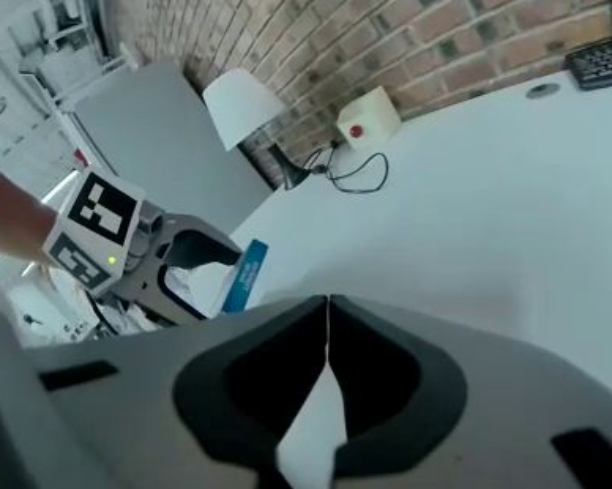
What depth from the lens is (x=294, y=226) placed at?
48.0 centimetres

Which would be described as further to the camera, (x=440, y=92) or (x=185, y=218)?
(x=440, y=92)

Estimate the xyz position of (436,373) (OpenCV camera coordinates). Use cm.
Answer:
(2.9, 3.2, 5.1)

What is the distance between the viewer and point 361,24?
367 mm

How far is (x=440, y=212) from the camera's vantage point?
23.7 centimetres

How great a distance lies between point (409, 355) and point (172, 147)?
1122 millimetres

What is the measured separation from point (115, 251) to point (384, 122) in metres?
0.52

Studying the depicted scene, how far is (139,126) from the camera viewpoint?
816 millimetres

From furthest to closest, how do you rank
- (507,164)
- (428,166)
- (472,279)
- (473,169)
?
(428,166) > (473,169) > (507,164) > (472,279)

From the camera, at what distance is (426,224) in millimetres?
240

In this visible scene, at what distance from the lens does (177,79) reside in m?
0.86

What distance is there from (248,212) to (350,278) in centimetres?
93.5

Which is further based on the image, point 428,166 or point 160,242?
point 428,166

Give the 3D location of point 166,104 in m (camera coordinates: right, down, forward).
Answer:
(-0.633, -0.570, 0.856)

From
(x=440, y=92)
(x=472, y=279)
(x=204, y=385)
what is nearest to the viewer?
(x=204, y=385)

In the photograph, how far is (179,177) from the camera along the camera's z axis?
0.94 metres

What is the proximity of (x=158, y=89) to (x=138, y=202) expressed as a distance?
101.1 cm

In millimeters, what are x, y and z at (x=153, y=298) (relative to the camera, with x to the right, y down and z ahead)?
(-141, 56, 212)

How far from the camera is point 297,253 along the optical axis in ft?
1.29

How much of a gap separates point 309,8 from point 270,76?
29.5cm

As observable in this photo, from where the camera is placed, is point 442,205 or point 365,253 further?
point 365,253

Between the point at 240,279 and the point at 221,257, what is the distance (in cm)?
9.1

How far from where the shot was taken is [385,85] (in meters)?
0.46
